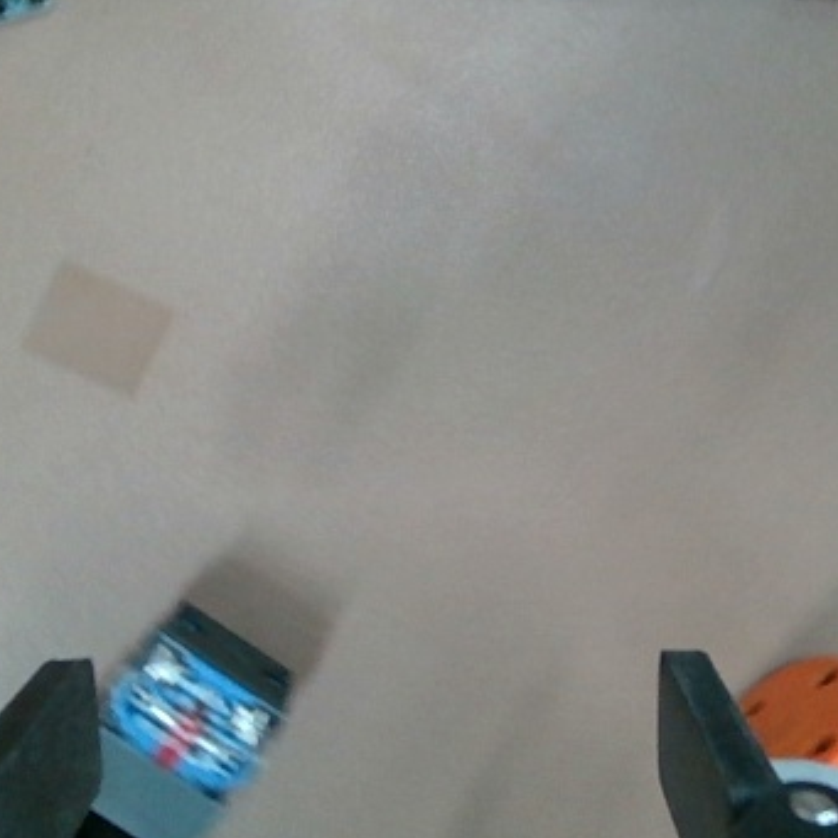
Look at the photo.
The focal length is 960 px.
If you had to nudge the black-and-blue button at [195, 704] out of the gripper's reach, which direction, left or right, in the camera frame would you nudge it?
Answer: left
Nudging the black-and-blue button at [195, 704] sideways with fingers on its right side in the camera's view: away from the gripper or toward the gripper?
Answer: away from the gripper
